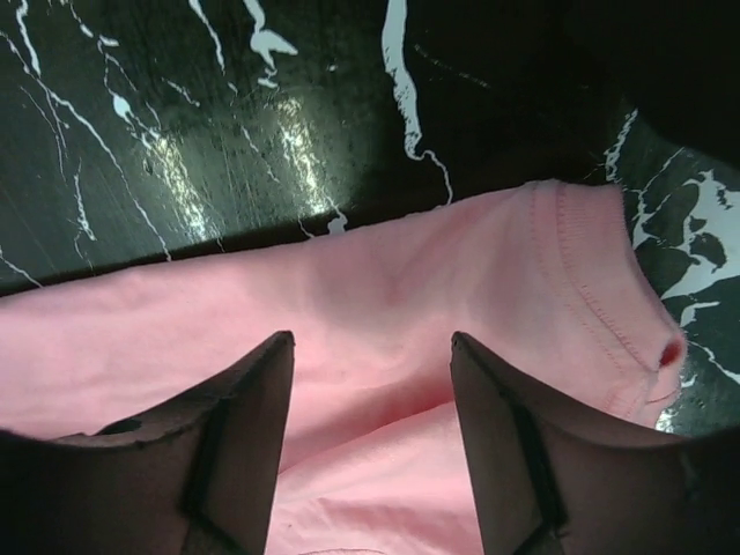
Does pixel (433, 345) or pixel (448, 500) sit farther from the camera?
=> pixel (448, 500)
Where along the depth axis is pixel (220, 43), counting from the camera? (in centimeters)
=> 13.2 cm
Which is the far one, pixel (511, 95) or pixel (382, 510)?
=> pixel (382, 510)
